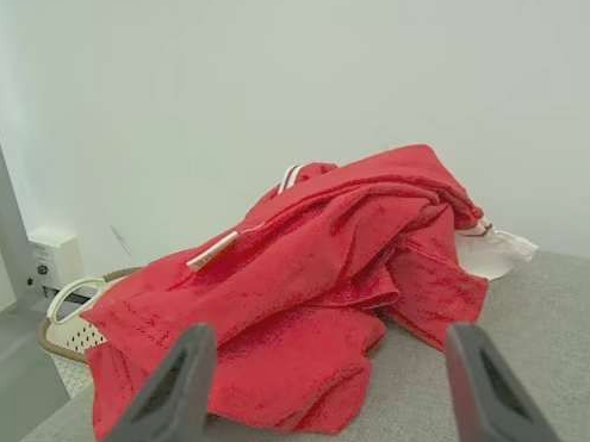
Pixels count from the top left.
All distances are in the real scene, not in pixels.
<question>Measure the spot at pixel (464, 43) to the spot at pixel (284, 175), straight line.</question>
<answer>26.6 cm</answer>
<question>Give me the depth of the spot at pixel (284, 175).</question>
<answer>75.5 cm</answer>
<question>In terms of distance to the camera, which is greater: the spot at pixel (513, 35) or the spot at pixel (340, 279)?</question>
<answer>the spot at pixel (513, 35)</answer>
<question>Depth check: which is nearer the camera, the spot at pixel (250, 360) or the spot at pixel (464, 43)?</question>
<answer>the spot at pixel (250, 360)</answer>
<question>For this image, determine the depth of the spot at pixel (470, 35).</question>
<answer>60.8 cm</answer>
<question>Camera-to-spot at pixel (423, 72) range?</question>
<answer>64.0 cm</answer>
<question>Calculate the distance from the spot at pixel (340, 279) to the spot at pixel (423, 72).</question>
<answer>39.8 cm</answer>
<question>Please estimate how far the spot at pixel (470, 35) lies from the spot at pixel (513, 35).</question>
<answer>4.2 cm</answer>
